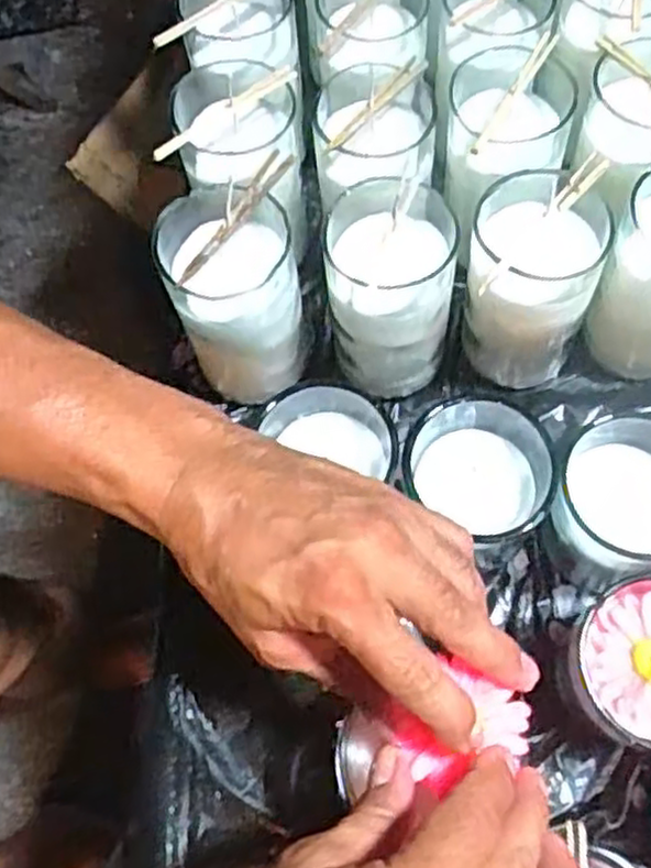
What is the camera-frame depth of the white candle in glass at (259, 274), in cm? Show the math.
Edges: (211, 188), (253, 405)
Real size across the view ≈ 11.9 cm
Size in pixels = √((253 - 211)² + (405 - 188)²) = 221 px
Focal length ≈ 800 px
Distance = focal length × real size / size in pixels = 800 × 11.9 / 221 = 43.1 cm
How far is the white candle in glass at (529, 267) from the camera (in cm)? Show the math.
Edges: (564, 170), (493, 383)
Real size across the view ≈ 12.7 cm
Size in pixels = √((564 - 493)² + (383 - 170)²) = 225 px
Distance = focal length × real size / size in pixels = 800 × 12.7 / 225 = 45.2 cm
